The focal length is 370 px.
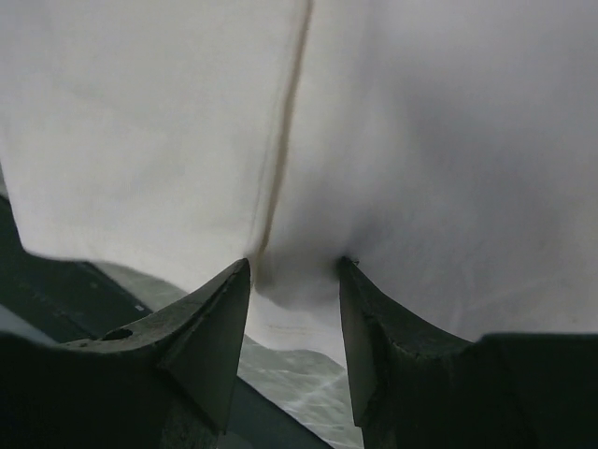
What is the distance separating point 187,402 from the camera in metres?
0.075

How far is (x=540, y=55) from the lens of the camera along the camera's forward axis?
8.9 cm

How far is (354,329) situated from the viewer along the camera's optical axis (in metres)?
0.101

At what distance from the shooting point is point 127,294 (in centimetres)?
21.8

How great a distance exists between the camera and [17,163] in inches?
6.89

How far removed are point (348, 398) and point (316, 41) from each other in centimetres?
19.1

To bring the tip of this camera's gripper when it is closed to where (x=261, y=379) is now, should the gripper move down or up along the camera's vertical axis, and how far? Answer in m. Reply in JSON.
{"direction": "down", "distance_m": 0.081}

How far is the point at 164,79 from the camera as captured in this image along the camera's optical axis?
0.420 feet

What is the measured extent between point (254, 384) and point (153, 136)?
0.565ft

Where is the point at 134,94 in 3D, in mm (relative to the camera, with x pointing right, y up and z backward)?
(-64, 48, -136)

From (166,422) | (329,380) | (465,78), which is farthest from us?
(329,380)

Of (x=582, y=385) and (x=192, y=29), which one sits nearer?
(x=582, y=385)

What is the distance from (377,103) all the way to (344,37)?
20mm

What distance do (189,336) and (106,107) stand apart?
0.364 feet

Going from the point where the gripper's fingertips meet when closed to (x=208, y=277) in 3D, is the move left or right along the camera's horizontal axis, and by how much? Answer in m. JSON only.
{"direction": "left", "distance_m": 0.042}

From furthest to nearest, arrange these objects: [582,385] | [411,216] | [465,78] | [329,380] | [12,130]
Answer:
[329,380] > [12,130] > [411,216] > [465,78] > [582,385]

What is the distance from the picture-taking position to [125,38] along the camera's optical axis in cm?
12.3

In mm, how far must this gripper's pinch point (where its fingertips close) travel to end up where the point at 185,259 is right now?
62

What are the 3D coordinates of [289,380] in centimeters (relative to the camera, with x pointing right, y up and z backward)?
(-1.0, -9.6, -22.2)

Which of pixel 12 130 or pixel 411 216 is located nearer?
pixel 411 216

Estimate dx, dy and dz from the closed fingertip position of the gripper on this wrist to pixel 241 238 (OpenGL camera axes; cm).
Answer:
(-2.2, 1.1, -0.8)

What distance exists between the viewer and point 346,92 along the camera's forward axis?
0.109m

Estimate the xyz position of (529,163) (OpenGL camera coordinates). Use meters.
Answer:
(0.064, 0.017, -0.104)

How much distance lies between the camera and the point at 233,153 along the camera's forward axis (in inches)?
5.34

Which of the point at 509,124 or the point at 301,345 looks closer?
the point at 509,124

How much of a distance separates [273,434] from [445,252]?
0.729 ft
